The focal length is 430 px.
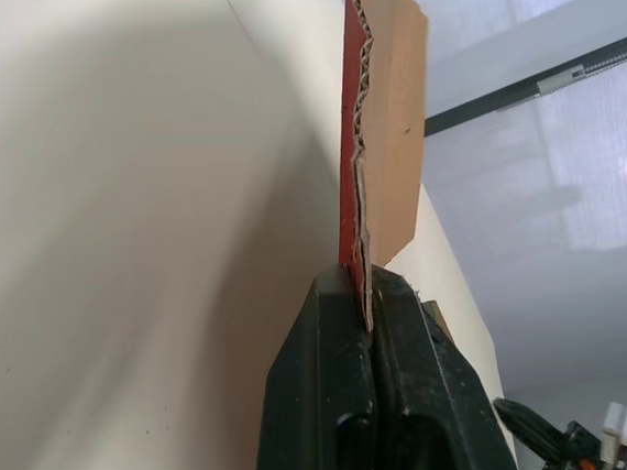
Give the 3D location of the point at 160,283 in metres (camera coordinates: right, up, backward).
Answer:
(-0.057, -0.018, -0.163)

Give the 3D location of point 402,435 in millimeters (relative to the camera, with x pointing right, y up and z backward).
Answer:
(12, -27, -58)

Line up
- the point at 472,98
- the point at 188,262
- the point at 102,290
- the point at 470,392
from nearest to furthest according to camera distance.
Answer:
the point at 470,392
the point at 102,290
the point at 188,262
the point at 472,98

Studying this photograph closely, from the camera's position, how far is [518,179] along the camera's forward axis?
85.1cm

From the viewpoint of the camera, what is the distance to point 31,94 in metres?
0.14

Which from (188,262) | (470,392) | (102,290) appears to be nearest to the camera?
(470,392)

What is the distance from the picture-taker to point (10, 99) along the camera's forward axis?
0.13m

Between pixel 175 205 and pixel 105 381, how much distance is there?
0.08 meters

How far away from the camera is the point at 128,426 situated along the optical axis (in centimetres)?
13.3

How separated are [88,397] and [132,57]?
14.1 cm

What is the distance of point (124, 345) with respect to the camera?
0.14 meters

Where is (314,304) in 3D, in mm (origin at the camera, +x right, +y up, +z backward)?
(0, -11, -72)

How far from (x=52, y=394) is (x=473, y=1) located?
795 mm

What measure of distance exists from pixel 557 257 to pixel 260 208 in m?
0.87

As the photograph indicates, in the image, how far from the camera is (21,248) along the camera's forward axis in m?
0.12

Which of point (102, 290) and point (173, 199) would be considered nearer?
point (102, 290)

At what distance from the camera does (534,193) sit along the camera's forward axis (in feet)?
2.82

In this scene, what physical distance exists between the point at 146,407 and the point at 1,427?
43mm

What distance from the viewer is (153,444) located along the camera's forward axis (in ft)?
0.45

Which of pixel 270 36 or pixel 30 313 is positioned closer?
pixel 30 313

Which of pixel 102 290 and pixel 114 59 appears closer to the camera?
pixel 102 290

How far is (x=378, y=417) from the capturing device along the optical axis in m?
0.06

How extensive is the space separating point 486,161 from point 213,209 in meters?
0.75
